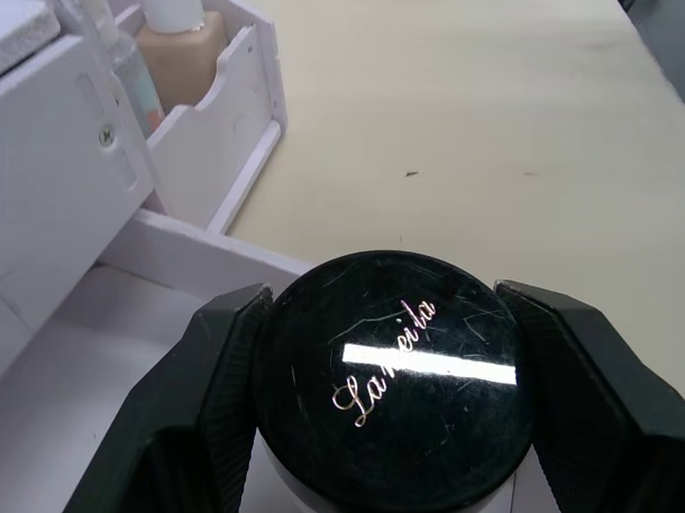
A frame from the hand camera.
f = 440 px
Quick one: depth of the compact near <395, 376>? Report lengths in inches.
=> ~2.8 inches.
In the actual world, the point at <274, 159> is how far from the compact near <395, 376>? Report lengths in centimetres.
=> ~19.2 centimetres.
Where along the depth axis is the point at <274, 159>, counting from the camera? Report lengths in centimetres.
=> ~24.4 centimetres.
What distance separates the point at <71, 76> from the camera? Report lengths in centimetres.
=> ~9.8 centimetres.
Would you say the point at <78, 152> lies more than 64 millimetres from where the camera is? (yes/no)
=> Yes.
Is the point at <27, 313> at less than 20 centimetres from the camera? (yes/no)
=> Yes.
